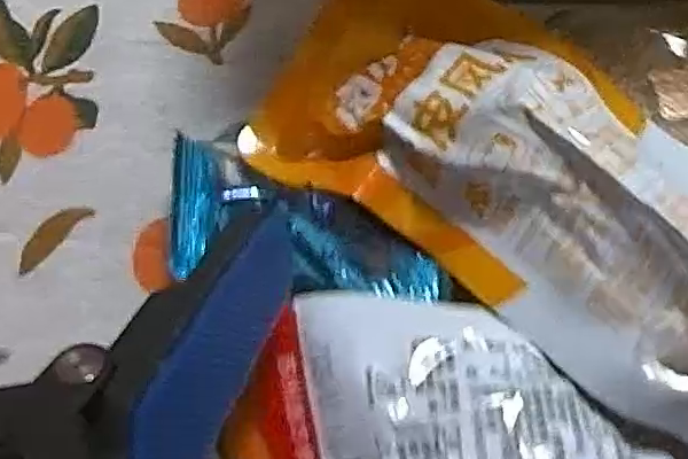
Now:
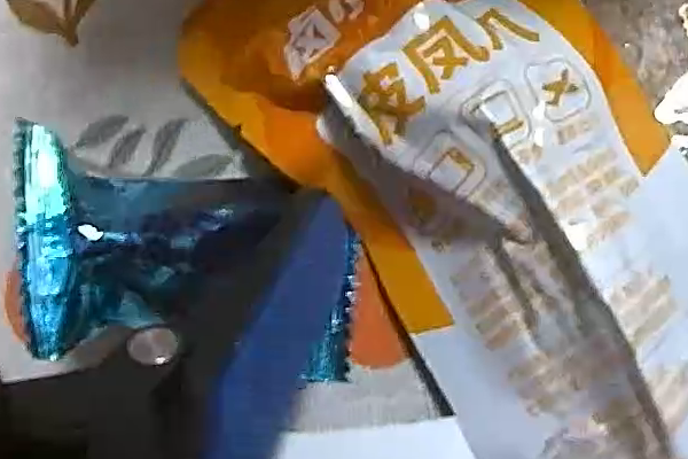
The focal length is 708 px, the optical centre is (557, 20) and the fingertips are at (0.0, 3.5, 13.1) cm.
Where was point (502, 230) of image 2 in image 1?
[549, 188]
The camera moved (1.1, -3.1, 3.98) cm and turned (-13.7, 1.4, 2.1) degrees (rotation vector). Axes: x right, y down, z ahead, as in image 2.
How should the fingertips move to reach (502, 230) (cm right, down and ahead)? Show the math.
Same point in image 1: (549, 188)
Lens distortion: small
With the camera's turn undone = (549, 188) rotated by (13.7, -1.4, -2.1) degrees = (535, 16)
Disparity in y = 16 - 230 = -214 px
Pixels from centre = 16 - 20 = -4 px
Depth = (focal length × move down - pixels from centre × move ahead) / disparity = (708 × (-3.1) - (-4) × 3.98) / (-214) = (-2194.8 - (-15.92)) / (-214) = -2178.88 / (-214) = 10.2 cm
Right of the camera = (x - centre x) × depth / focal length = (502 - 557) × 10.2 / 708 = -0.8 cm
Down from the camera = (y - centre y) × depth / focal length = (230 - 20) × 10.2 / 708 = 3.0 cm
Offset = (right, down, depth) - fingertips = (-0.8, 3.0, 10.2) - (0.0, 3.5, 13.1) = (-0.8, -0.5, -2.9) cm
Between the fingers? maybe
